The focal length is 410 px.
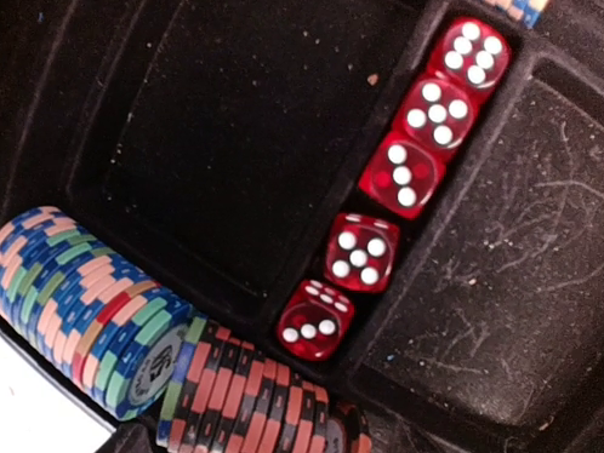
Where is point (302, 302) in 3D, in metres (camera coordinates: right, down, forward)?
(0.000, 0.019, 0.102)

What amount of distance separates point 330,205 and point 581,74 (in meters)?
0.070

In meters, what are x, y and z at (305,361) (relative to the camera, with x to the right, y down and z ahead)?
(0.001, 0.035, 0.105)

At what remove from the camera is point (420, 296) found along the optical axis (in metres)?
0.108

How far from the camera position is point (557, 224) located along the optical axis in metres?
0.097

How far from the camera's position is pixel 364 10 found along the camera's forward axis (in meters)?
0.100

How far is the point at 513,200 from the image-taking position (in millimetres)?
99

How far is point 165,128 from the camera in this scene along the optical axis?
11.7 cm

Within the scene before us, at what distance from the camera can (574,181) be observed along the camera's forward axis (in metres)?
0.095

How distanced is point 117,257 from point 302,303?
0.053 m

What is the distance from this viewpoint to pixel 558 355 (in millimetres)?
102

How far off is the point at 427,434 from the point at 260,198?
8.0 centimetres

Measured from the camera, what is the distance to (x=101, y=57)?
98 mm

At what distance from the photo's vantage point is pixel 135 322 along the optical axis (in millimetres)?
94

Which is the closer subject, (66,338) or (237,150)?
(66,338)

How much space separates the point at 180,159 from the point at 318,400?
7.8 centimetres

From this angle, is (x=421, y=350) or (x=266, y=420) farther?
(x=421, y=350)

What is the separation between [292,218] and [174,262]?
0.119ft

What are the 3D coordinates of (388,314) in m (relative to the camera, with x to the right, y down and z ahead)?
(0.022, 0.021, 0.099)

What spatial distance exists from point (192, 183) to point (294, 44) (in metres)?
0.049

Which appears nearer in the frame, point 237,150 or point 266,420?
point 266,420
